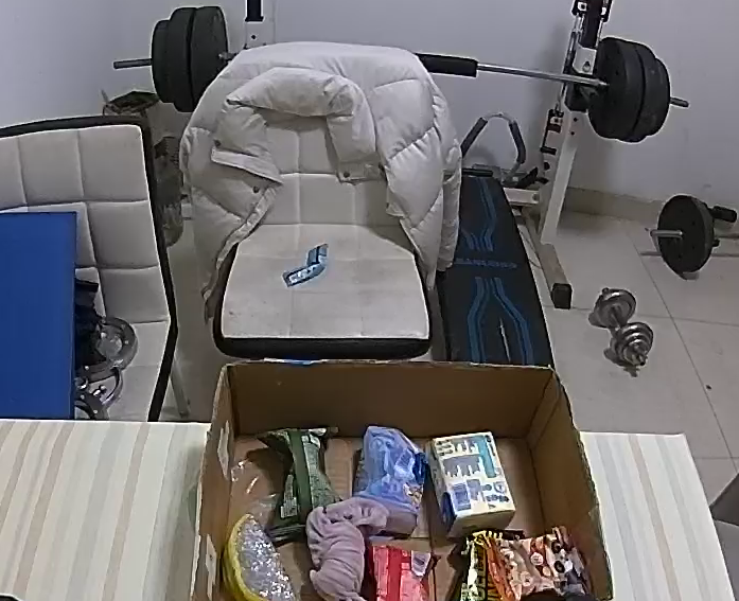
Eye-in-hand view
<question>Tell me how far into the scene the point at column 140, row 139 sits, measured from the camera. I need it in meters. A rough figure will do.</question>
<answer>1.01 m</answer>
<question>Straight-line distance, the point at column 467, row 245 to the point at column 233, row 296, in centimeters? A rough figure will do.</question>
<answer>79 cm</answer>
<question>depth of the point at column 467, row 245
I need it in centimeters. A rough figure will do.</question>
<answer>181 cm</answer>
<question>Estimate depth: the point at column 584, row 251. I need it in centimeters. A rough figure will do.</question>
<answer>217 cm</answer>
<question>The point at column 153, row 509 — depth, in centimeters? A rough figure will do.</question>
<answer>57 cm</answer>
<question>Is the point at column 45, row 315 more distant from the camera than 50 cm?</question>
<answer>Yep</answer>
